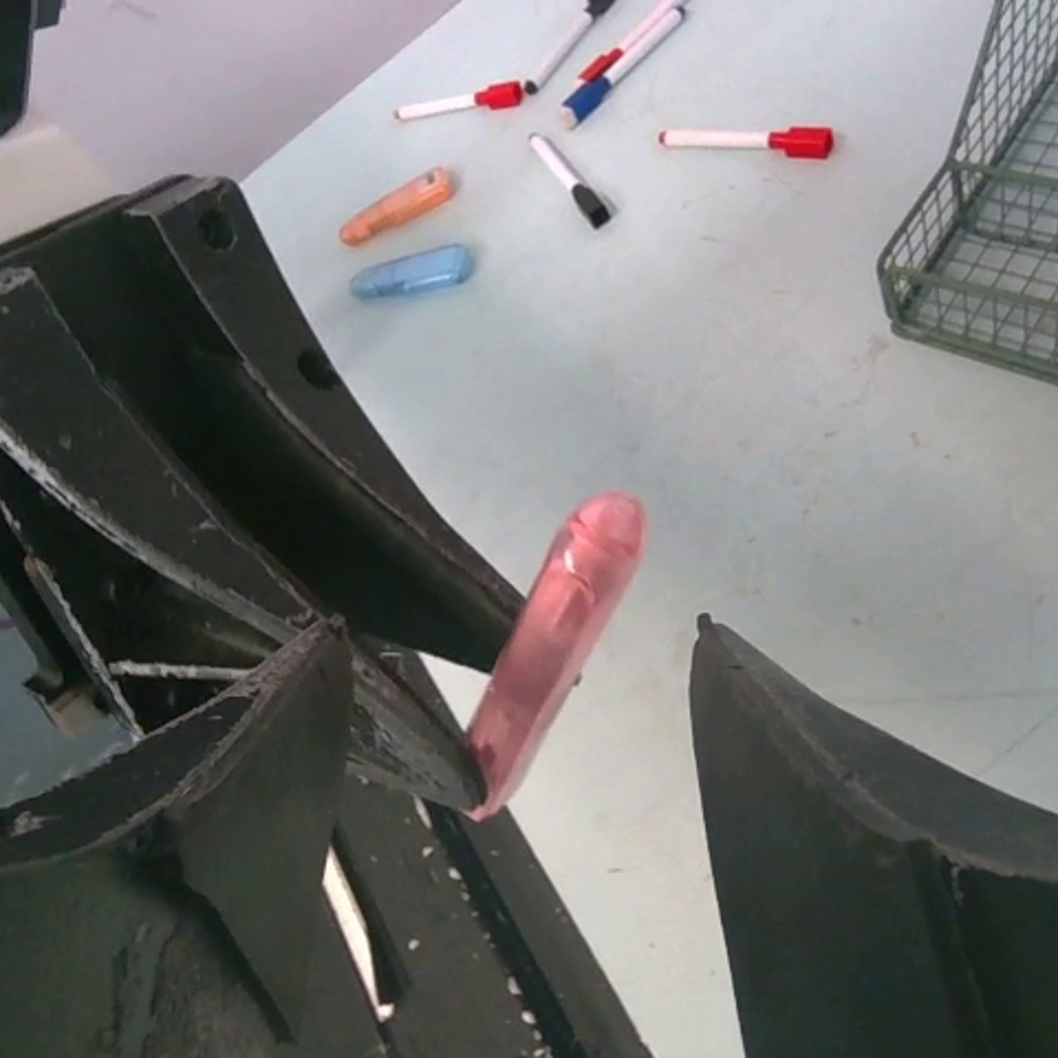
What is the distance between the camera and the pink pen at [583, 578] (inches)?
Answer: 5.3 in.
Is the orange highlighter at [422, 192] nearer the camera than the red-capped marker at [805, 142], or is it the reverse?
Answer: The red-capped marker.
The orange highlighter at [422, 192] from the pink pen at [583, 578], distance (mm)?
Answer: 552 mm.
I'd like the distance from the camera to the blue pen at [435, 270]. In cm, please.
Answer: 59.0 cm.
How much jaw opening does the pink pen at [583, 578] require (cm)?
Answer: 1.1 cm.
